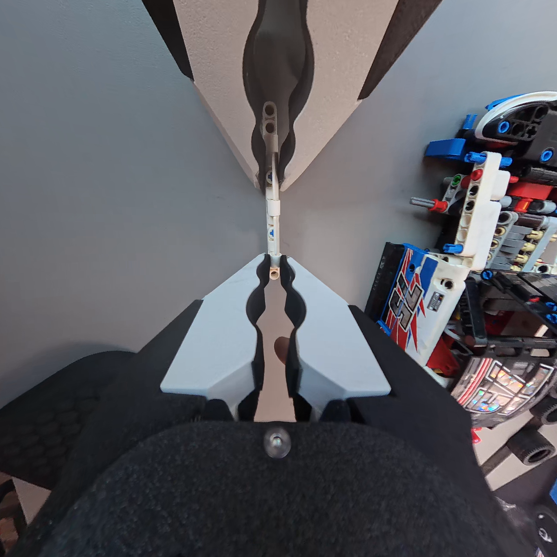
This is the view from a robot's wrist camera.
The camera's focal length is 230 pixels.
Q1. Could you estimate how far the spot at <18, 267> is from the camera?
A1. 15.2 cm

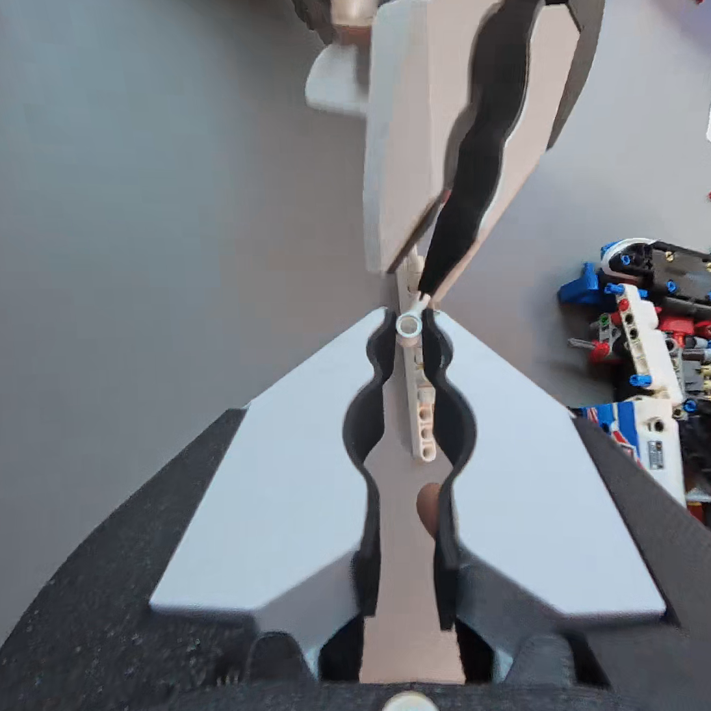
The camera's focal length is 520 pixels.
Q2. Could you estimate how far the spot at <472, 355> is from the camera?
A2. 11.0 cm

